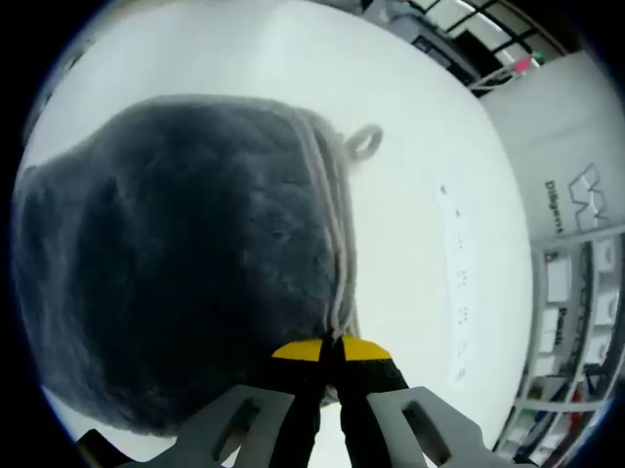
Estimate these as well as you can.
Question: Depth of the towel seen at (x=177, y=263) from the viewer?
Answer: 0.09 m

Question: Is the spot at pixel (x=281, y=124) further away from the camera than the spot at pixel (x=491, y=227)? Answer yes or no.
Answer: no

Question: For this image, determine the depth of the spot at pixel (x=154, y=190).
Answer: 0.09 m

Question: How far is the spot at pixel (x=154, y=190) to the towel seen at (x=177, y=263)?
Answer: 0.05 m

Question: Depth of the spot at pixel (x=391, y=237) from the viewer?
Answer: 0.16 m

